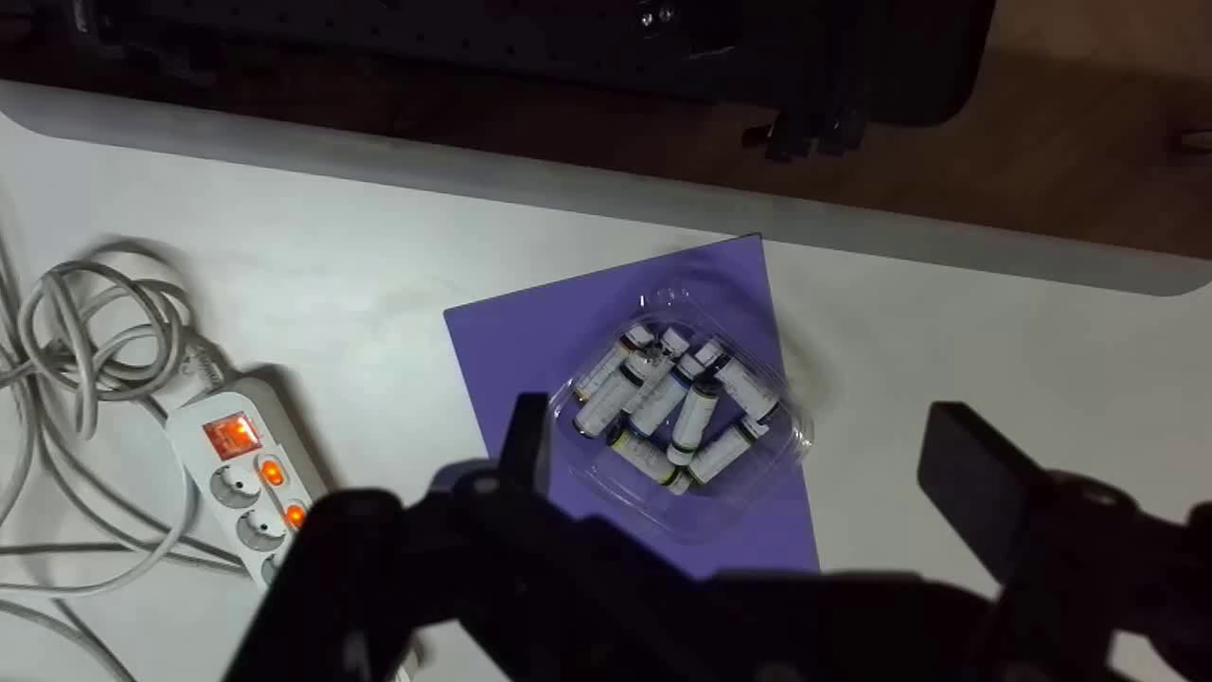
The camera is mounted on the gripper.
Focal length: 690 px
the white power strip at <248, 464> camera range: 544mm.
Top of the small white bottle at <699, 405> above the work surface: 40mm.
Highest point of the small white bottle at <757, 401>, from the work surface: 42mm.
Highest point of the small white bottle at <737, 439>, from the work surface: 29mm.
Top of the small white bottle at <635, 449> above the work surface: 26mm.
